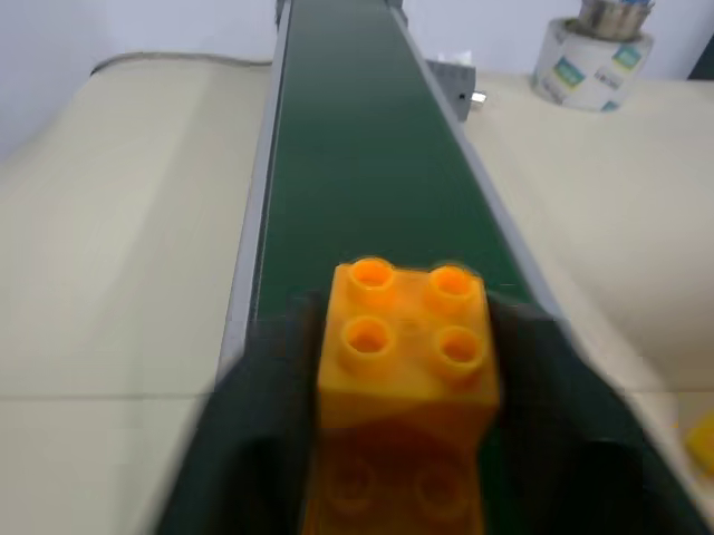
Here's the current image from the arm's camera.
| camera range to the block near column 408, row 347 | 3.2 inches |
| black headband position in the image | can't see any black headband |
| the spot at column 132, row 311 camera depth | 8.3 inches |
